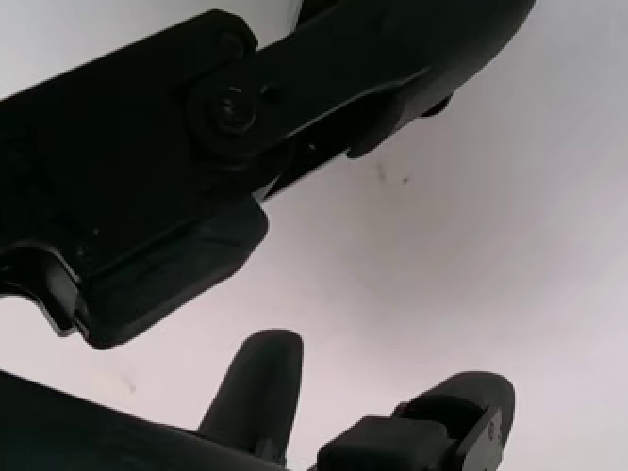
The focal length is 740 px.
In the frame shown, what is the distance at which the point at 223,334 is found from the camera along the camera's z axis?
300 mm

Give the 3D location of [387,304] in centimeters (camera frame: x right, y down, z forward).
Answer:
(2.7, 2.6, 27.7)

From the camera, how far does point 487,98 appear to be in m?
0.211

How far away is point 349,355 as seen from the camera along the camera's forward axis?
0.992 ft

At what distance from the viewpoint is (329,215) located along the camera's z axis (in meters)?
0.249

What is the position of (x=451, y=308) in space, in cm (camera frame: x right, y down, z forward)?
(5.1, 2.7, 27.6)

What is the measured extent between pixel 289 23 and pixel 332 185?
0.193 feet

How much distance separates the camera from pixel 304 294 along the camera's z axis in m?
0.278

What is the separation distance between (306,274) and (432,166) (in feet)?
0.216

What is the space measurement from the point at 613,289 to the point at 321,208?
0.361ft

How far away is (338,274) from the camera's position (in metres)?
0.268

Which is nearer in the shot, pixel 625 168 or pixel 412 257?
pixel 625 168

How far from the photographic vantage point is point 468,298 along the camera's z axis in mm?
272

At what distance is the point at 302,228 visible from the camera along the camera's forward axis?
255mm

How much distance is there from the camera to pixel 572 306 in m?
0.272

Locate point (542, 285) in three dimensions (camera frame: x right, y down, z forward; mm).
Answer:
(82, 18, 265)

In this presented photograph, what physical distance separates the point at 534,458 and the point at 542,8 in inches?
9.88

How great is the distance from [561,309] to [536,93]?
0.099 metres

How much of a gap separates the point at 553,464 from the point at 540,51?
24.5cm
